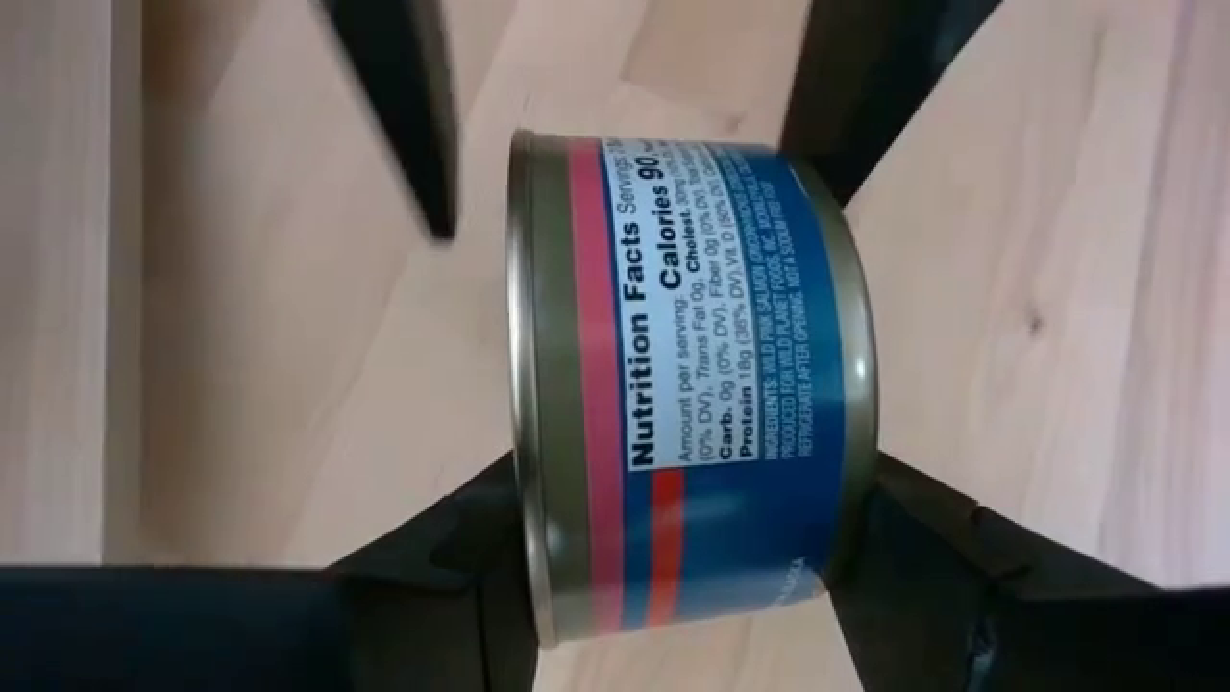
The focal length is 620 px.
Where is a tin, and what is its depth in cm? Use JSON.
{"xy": [694, 339], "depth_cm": 7.5}
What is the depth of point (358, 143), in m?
0.216
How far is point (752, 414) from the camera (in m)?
0.075
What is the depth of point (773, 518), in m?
0.078
